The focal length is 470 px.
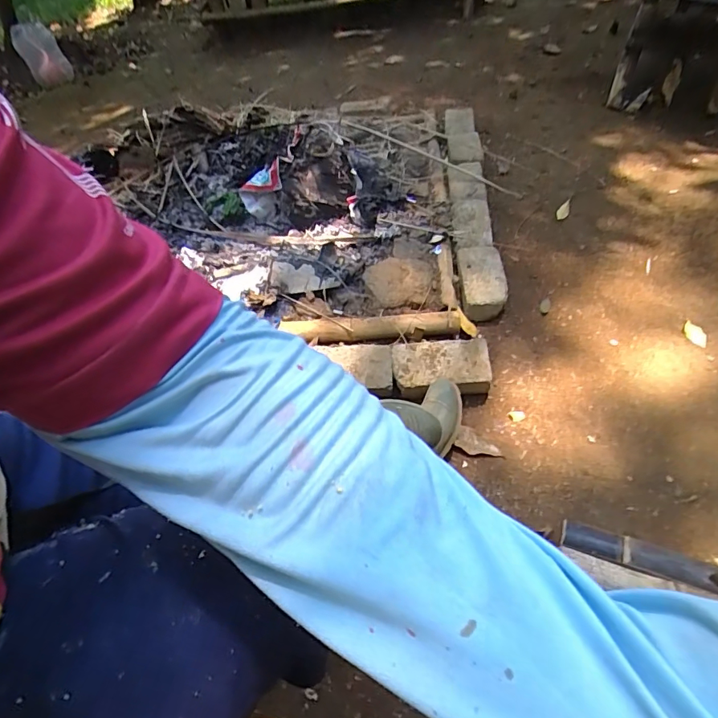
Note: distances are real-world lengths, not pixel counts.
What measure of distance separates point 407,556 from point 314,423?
2.52 inches

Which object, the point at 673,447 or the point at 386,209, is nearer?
the point at 673,447

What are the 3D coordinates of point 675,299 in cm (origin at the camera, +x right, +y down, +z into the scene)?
(80.7, -15.1, 120.3)

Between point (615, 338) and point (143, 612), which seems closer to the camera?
point (143, 612)

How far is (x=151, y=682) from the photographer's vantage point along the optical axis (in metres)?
0.247

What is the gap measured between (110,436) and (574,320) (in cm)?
117.3

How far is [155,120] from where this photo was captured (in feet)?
6.909

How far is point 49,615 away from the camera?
0.265 m

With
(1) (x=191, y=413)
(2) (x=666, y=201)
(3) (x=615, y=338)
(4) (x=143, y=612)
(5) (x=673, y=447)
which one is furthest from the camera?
(2) (x=666, y=201)

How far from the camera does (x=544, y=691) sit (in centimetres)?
14.2

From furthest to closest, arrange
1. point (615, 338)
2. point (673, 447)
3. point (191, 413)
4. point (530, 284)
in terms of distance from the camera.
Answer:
point (530, 284) > point (615, 338) > point (673, 447) > point (191, 413)

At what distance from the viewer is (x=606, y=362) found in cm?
108.9

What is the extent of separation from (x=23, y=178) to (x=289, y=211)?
1.428 metres

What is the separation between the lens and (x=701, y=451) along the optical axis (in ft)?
3.076

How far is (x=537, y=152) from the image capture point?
65.95 inches

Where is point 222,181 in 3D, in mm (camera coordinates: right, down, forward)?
(-512, -661, 1754)

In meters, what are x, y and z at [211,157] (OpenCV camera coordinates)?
(-0.626, -0.853, 1.992)

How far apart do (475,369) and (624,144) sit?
121.4 centimetres

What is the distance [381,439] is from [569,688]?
0.104 m

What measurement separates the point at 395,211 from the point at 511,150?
0.658 meters

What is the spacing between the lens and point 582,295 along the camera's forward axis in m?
1.229

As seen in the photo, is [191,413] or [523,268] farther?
[523,268]

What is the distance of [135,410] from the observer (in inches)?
8.10
